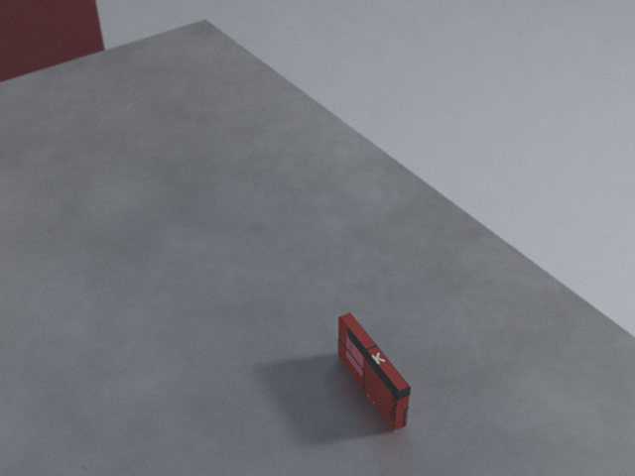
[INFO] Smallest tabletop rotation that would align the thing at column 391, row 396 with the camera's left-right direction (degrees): 61
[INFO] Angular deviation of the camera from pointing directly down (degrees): 49
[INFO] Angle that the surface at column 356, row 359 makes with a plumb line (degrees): 0
